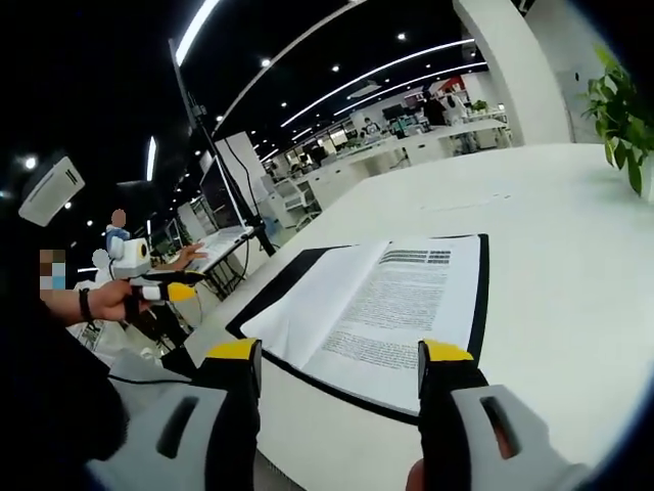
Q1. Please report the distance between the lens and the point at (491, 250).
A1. 0.285 m.

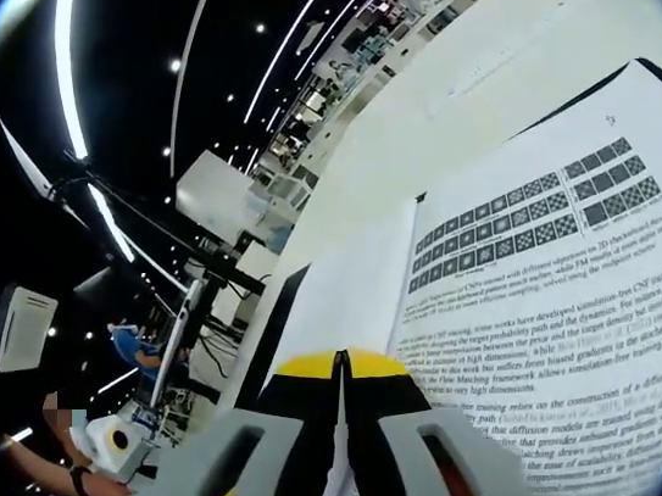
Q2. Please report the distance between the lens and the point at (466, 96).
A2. 0.210 m.

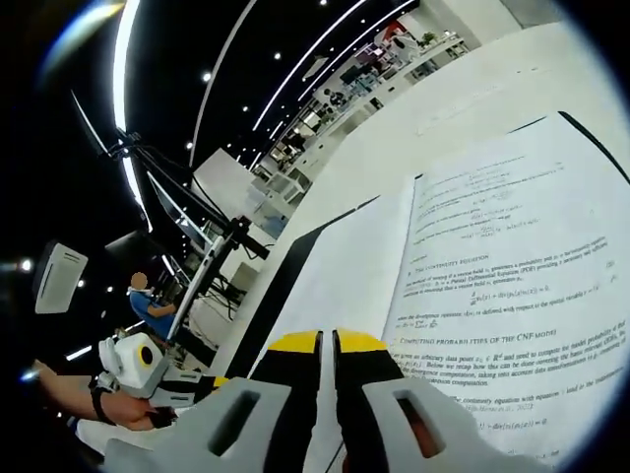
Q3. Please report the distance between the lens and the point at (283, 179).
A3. 3.077 m.

